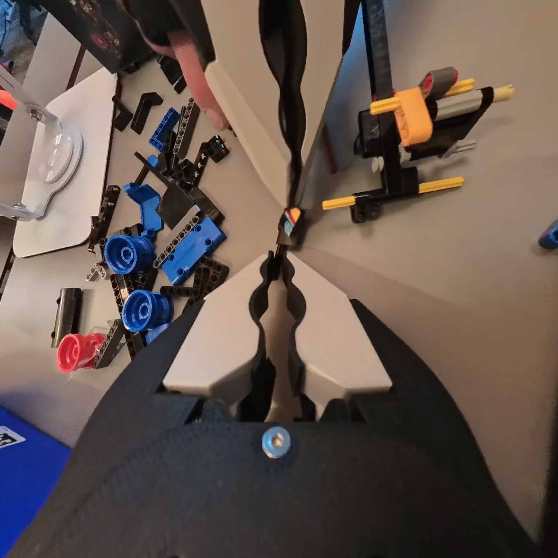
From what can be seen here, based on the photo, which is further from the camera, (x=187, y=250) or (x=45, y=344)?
(x=45, y=344)

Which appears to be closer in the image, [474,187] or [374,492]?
[374,492]

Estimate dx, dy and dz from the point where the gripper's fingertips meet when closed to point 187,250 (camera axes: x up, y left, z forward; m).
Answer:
(0.007, 0.070, 0.027)

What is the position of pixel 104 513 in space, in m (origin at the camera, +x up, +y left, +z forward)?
(-0.040, 0.030, 0.040)

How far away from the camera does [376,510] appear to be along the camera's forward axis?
4.0cm

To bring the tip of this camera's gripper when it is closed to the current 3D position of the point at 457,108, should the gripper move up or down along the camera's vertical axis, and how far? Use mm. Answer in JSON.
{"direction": "up", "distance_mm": 51}

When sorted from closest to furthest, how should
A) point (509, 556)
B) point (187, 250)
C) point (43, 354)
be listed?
point (509, 556) → point (187, 250) → point (43, 354)

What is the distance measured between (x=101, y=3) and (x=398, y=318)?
0.36m

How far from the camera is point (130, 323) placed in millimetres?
173

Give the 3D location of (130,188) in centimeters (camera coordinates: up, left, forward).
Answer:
(7.5, 12.2, 19.3)

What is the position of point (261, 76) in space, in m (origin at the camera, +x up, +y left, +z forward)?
(0.077, 0.007, 0.089)

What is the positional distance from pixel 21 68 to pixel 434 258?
4252mm

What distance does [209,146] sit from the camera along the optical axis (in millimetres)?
191

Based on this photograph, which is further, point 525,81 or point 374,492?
point 525,81

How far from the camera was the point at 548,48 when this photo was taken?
0.385 feet

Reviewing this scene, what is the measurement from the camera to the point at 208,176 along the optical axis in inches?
7.62

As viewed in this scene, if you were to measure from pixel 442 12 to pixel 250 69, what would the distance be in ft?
0.49

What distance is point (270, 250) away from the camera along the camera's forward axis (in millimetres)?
145

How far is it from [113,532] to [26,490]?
193 millimetres

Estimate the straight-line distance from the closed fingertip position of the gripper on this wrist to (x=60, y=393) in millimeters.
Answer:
247

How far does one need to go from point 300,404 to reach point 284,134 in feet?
0.46

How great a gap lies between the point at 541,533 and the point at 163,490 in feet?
0.48

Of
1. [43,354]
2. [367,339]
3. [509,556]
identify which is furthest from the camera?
[43,354]

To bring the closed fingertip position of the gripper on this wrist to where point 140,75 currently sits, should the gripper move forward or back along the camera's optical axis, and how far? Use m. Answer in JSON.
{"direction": "forward", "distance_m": 0.106}

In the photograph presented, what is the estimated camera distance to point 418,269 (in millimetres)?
124

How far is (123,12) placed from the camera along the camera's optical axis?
21.5 cm

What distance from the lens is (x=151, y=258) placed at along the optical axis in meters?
0.19
